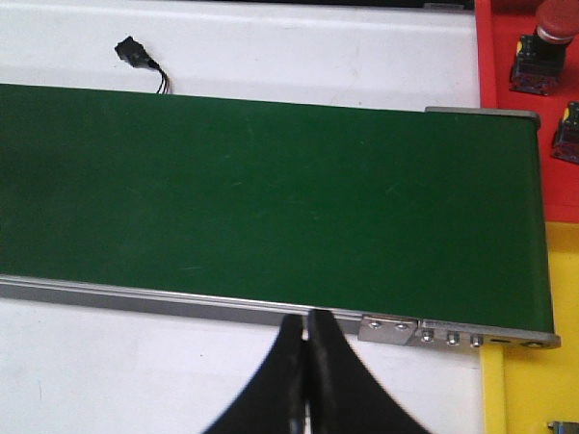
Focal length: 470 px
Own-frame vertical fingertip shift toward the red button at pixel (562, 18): up
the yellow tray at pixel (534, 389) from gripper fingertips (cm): 26.8
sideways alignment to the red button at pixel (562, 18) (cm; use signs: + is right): 18.7
